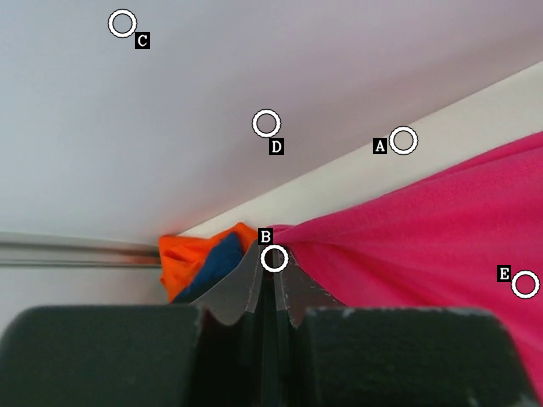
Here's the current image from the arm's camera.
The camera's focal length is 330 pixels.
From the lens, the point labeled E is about 239 mm away.
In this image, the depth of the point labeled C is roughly 158 mm.
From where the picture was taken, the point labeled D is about 273 mm away.
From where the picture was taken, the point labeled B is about 118 mm away.
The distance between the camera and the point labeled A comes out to 339 mm.
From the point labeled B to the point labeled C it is 134 mm.
